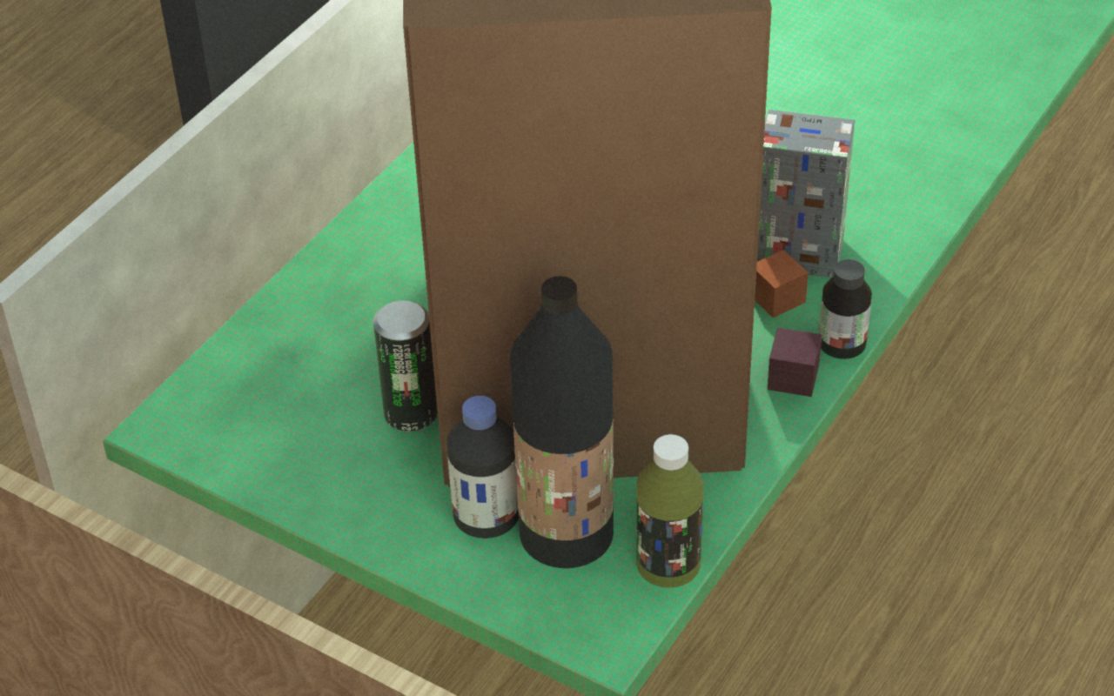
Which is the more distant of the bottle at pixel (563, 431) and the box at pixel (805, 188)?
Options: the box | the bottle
the box
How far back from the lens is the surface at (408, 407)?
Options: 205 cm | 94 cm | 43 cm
205 cm
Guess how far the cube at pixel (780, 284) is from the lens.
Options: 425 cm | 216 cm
216 cm
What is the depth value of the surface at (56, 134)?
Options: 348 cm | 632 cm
348 cm
